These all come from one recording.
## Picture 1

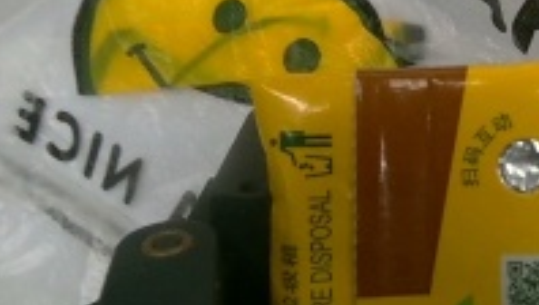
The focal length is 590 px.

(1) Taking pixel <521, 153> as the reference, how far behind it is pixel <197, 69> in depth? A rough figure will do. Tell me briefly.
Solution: 124mm more distance.
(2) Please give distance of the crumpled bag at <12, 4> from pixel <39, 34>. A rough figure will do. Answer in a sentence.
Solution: I'd say 13mm.
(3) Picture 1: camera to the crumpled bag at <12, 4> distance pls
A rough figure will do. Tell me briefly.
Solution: Approximately 211mm.
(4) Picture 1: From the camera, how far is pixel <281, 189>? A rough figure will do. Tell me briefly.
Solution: About 78mm.
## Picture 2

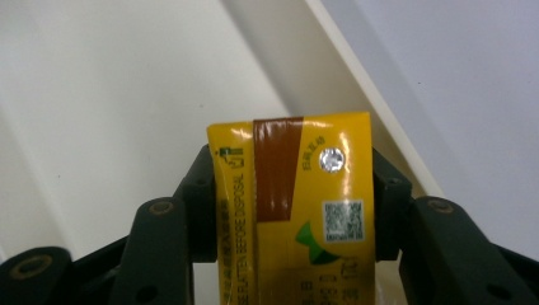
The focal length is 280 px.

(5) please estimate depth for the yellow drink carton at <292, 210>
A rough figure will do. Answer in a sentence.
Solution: The depth is 75mm.
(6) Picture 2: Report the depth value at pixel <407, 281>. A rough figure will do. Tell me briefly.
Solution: Depth: 72mm.
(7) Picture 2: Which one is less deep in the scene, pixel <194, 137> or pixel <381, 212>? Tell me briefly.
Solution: Looks like pixel <381, 212>.
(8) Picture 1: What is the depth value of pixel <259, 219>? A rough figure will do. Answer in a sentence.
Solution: That's 78mm.
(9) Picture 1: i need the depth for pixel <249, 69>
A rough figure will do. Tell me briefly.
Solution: About 188mm.
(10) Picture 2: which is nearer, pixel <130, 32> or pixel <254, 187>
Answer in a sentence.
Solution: That would be pixel <254, 187>.
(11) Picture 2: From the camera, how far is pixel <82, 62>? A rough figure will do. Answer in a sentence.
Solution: The camera is 190mm from pixel <82, 62>.
